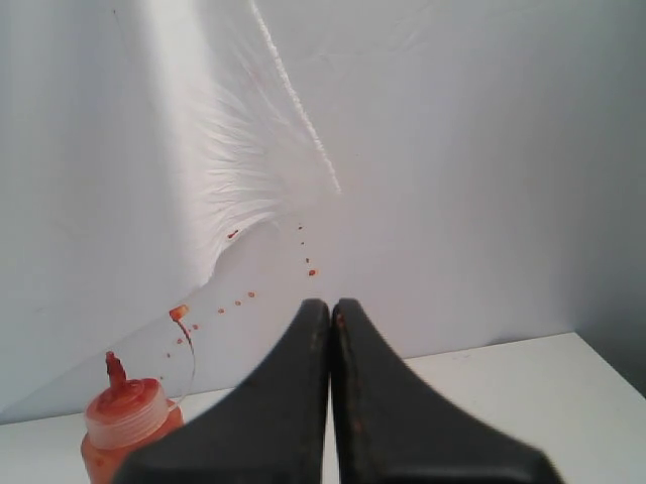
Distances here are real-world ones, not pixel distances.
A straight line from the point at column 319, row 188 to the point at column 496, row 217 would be 227 millimetres long.
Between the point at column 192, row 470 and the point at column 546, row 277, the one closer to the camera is the point at column 192, row 470.
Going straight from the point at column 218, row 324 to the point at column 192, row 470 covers 631 millimetres.
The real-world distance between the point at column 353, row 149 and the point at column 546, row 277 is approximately 305 millimetres.
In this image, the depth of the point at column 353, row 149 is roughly 601 millimetres.
